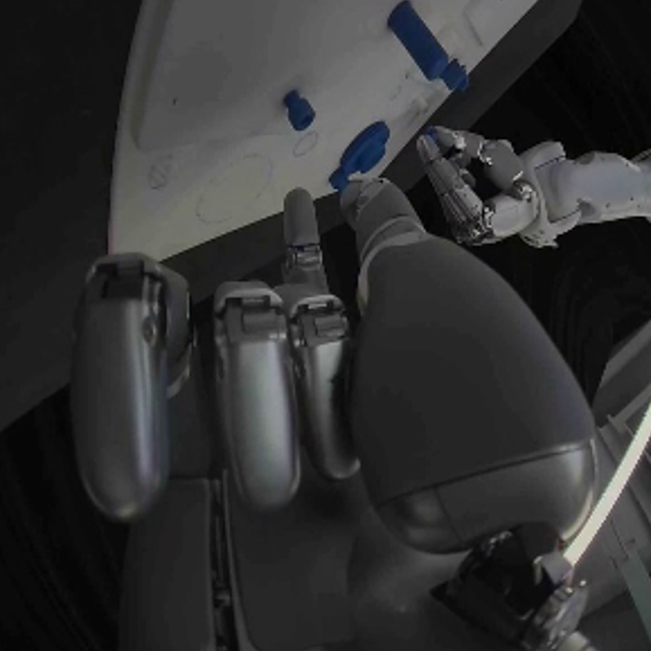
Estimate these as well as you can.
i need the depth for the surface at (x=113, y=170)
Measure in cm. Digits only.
11.8
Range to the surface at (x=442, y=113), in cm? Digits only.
37.8
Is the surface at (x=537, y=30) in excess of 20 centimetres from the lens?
Yes
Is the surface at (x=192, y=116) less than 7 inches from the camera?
Yes
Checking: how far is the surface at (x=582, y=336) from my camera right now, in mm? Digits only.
1078
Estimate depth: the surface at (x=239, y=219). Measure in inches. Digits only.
9.4
